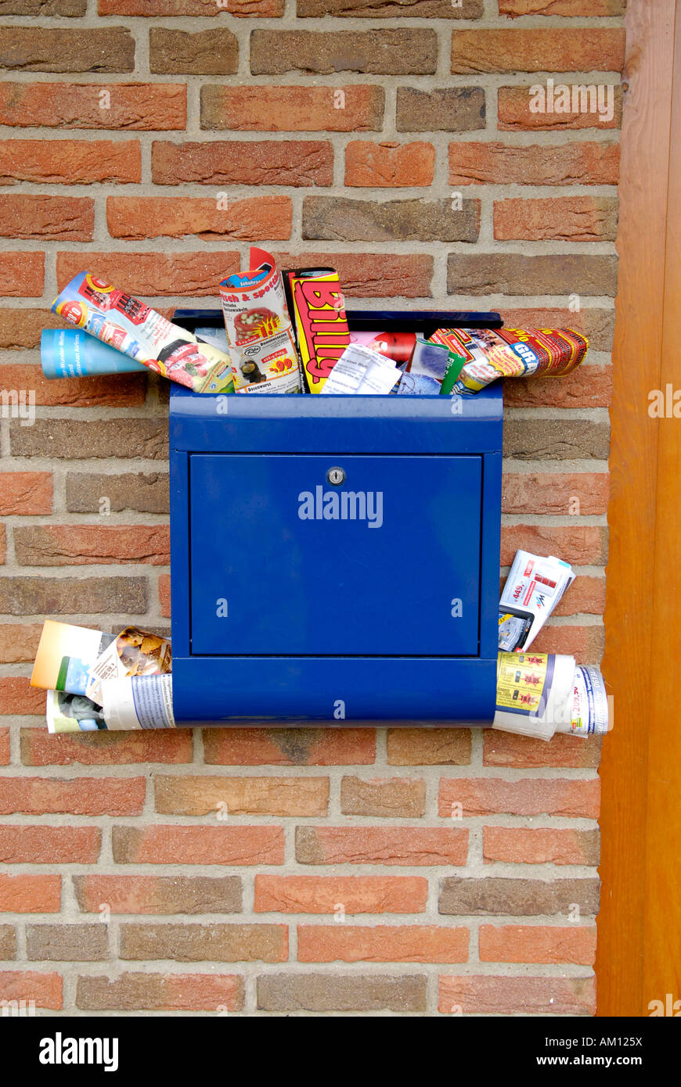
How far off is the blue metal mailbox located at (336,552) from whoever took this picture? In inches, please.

roughly 42.8 inches

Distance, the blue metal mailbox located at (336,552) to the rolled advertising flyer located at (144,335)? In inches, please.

roughly 12.6 inches

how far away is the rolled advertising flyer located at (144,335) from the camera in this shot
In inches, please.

roughly 43.8 inches

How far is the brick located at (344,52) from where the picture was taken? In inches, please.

roughly 46.2 inches

